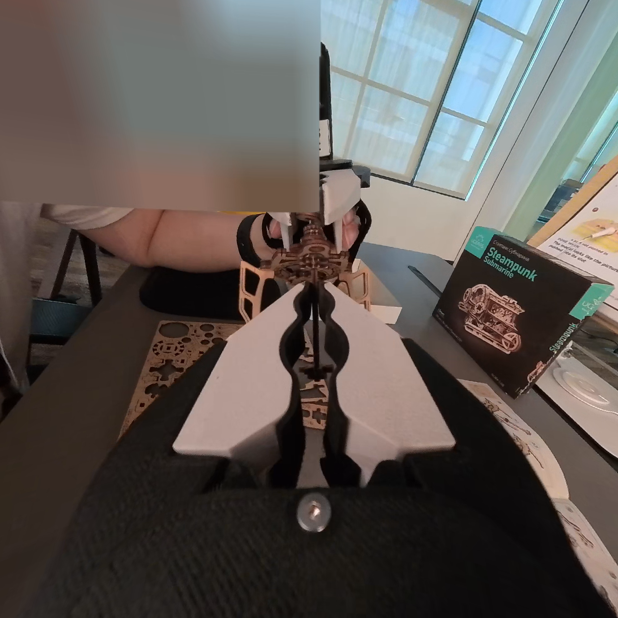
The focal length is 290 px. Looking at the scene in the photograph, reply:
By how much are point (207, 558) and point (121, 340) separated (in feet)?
1.062

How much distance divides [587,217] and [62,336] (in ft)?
2.548

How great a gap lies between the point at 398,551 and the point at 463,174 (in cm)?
377.3

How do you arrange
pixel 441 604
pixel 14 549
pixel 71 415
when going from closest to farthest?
pixel 441 604
pixel 14 549
pixel 71 415

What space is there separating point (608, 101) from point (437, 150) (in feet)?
4.742

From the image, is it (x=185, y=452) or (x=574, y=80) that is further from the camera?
(x=574, y=80)

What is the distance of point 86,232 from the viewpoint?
38.5cm

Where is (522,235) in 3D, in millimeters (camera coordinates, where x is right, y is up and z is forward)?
(2323, 795, 3084)

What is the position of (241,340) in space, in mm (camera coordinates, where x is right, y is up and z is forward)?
(-22, -11, 96)

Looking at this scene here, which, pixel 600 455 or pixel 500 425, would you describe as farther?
pixel 600 455

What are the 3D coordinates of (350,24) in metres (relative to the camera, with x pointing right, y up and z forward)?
(0.338, 2.271, 2.325)

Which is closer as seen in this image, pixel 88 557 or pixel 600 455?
pixel 88 557

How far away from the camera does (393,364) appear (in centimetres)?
8.5

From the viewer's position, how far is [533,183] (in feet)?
9.291

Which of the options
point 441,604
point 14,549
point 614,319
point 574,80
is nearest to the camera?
point 441,604

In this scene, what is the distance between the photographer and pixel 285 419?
0.232ft

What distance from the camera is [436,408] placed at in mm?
71

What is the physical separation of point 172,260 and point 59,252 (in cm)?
126.0

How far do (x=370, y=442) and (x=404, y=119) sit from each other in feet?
10.994

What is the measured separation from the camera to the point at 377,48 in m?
2.431

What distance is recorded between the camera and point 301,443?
255mm

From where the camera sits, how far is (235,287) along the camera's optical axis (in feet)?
1.426

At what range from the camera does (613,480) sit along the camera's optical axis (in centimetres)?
29.6
